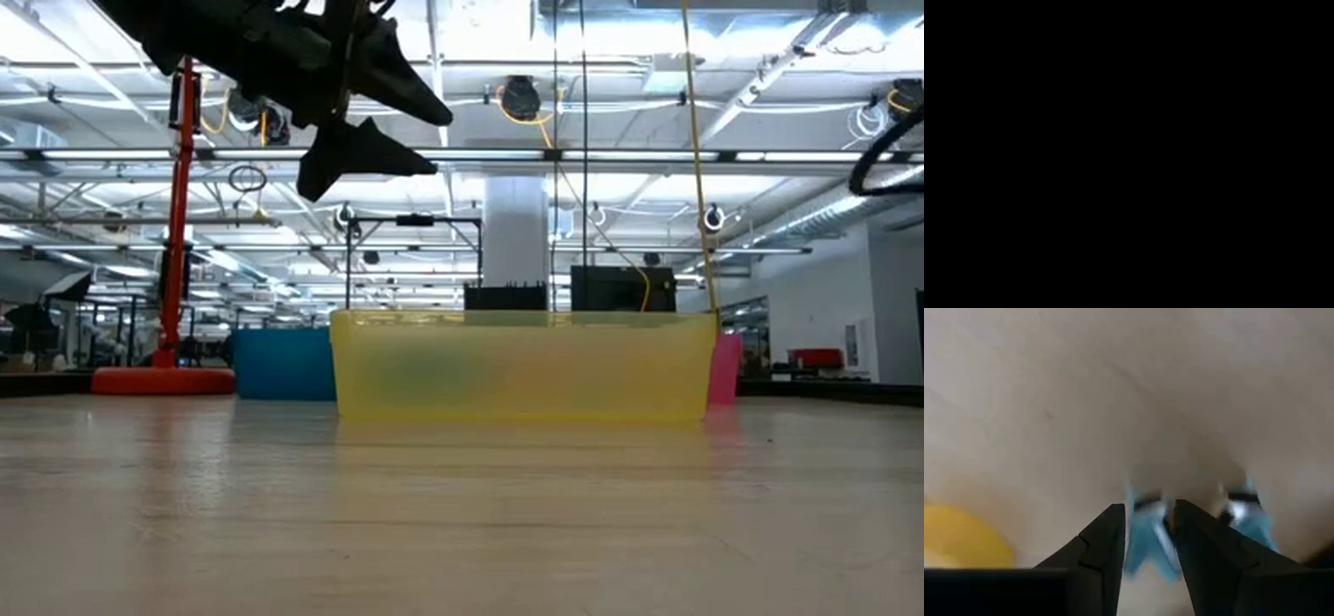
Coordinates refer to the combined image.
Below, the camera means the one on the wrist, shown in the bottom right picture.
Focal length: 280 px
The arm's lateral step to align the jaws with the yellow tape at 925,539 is 8.8 centimeters to the left.
